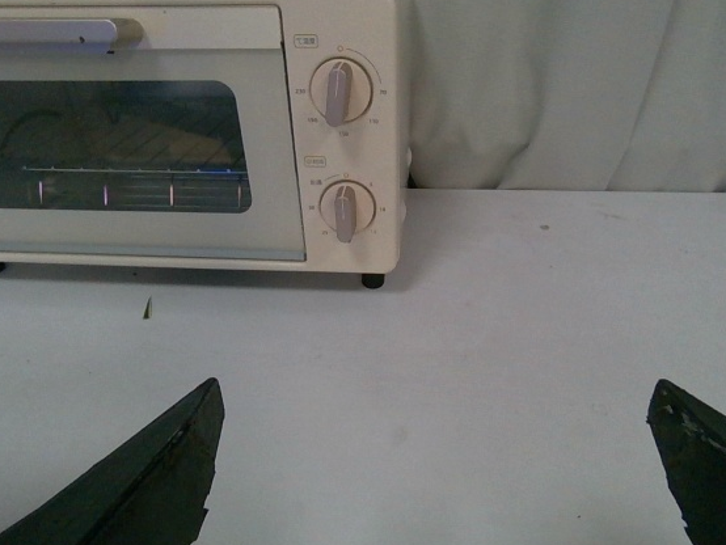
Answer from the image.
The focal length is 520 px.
In this image, the point at (553, 461) is behind the point at (64, 516) by roughly 198 mm.
The distance from the camera to the point at (260, 231) comes out to 361 mm.
In this image, the depth of the point at (682, 67) is roughly 463 mm.
The point at (603, 12) is at a depth of 442 mm.
In this image, the depth of the point at (469, 233) is roughly 479 mm.
The point at (505, 404) is at a depth of 300 mm.
The point at (603, 12) and the point at (469, 233) are 223 mm apart.
